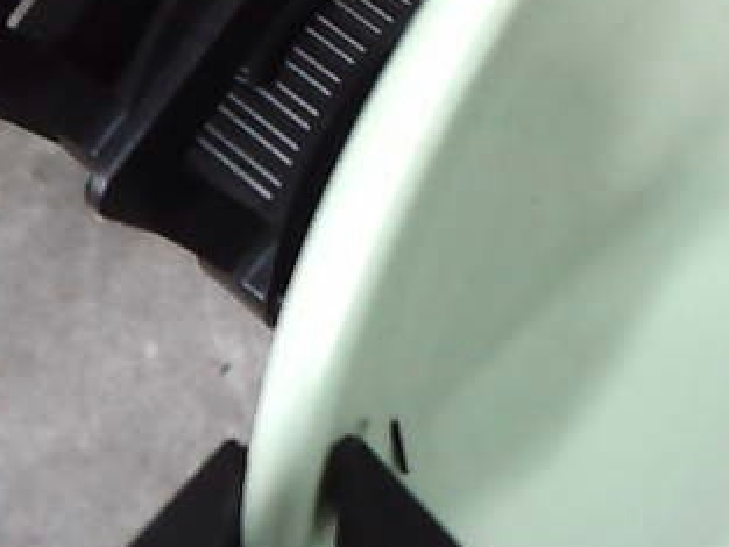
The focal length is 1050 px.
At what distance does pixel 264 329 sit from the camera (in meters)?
0.260

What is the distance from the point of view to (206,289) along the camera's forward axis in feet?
0.870

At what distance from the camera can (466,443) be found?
5.70 inches

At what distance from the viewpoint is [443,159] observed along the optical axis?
9.7 cm

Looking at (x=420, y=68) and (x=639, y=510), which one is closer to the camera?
(x=420, y=68)

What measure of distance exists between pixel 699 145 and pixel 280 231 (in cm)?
9.7

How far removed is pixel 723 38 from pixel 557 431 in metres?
0.061

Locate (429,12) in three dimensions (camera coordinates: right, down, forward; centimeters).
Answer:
(0.6, -2.3, 9.0)

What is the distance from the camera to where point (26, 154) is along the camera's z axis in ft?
0.918

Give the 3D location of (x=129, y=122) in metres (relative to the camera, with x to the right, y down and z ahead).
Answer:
(-0.048, -0.031, 0.209)

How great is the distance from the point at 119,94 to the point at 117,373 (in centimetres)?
7.8

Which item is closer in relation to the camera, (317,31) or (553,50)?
(553,50)

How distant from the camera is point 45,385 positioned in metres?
0.274

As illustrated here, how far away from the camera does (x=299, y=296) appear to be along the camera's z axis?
0.301 ft

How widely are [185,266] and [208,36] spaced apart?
0.251 ft

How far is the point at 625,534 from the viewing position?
6.95 inches

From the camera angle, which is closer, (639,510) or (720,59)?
(720,59)

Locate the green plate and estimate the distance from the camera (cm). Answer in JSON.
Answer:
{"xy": [646, 273], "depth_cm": 16.1}
